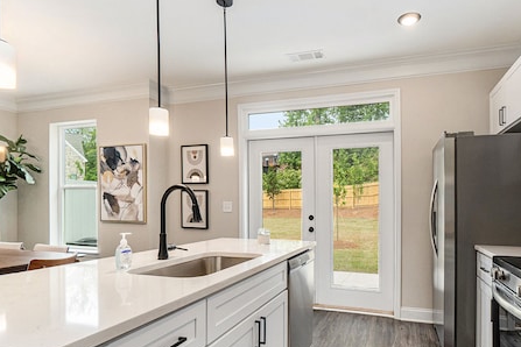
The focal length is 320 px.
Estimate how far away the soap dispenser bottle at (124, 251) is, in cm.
152.7
